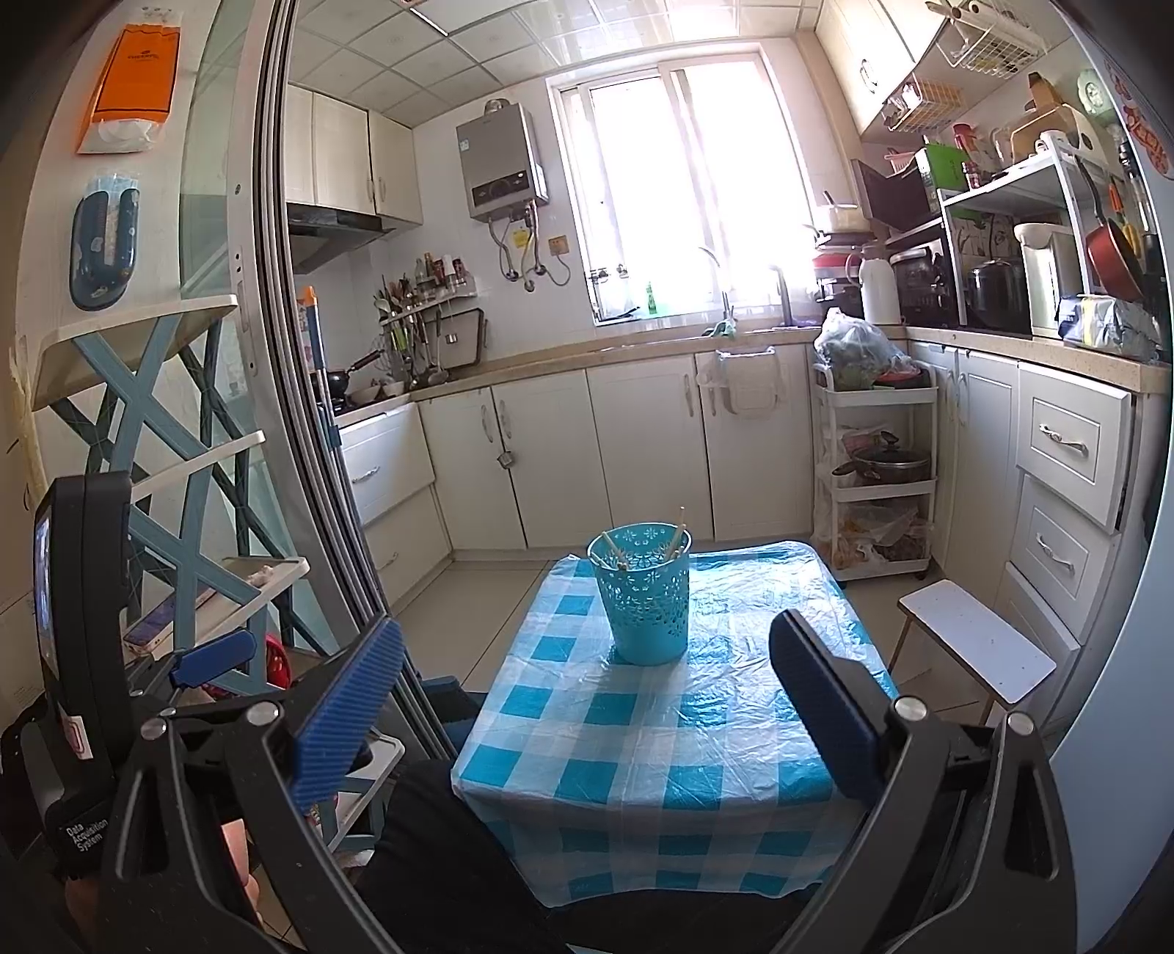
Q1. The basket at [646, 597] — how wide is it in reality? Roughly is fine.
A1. 0.11 m

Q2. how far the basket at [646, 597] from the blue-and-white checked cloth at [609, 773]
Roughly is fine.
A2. 0.21 m

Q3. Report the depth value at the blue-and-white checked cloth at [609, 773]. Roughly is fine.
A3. 0.41 m

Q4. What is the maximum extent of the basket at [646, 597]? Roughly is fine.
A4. 0.20 m

